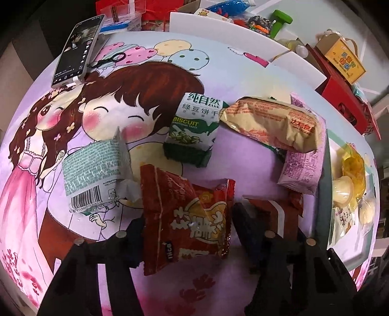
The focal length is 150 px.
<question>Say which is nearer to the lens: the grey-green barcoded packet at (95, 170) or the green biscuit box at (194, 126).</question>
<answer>Closer: the grey-green barcoded packet</answer>
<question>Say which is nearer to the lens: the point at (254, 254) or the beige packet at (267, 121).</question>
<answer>Closer: the point at (254, 254)</answer>
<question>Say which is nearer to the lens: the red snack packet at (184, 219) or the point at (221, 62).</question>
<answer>Closer: the red snack packet at (184, 219)</answer>
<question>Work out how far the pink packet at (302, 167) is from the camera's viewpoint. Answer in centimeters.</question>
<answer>I'd estimate 11.6 centimeters.</answer>
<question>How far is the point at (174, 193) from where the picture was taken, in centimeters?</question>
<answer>The camera is 10.0 centimeters from the point at (174, 193).</answer>
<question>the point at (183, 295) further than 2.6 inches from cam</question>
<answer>yes</answer>
